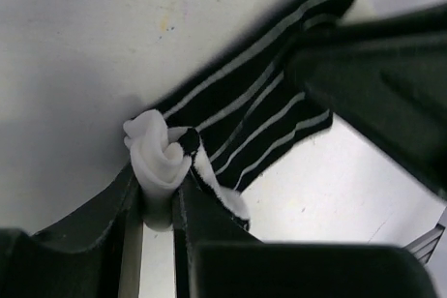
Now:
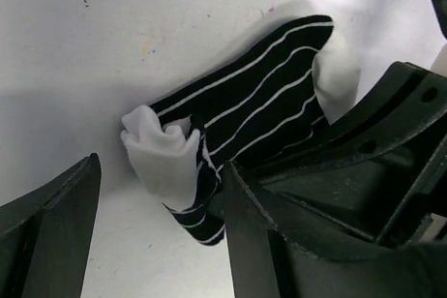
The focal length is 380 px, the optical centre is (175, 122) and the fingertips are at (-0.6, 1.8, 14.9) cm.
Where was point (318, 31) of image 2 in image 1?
[339, 2]
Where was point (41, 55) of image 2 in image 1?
[46, 31]
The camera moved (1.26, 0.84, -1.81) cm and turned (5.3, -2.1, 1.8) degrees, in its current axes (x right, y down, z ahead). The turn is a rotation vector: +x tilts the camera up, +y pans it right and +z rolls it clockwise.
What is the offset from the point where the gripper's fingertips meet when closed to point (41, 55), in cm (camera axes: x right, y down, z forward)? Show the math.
In image 1: (46, 31)
Lens distortion: small
Corrected for the turn = (46, 31) rotated by (-5.3, 2.1, -1.8) degrees = (61, 72)
Disparity in x = 61 - 41 = 20 px
Pixels from centre = 61 - 175 = -114 px
Depth = (focal length * move right - pixels from centre * move ahead) / disparity = (380 * 1.26 - (-114) * (-1.81)) / 20 = (478.8 - 206.34) / 20 = 272.46 / 20 = 13.6 cm
Right of the camera = (x - centre x) * depth / focal length = (41 - 175) * 13.6 / 380 = -4.8 cm
Down from the camera = (y - centre y) * depth / focal length = (55 - 122) * 13.6 / 380 = -2.4 cm
Offset = (right, down, depth) - fingertips = (-4.8, -2.4, 13.6) - (-0.6, 1.8, 14.9) = (-4.2, -4.2, -1.3) cm
Between the fingers? no
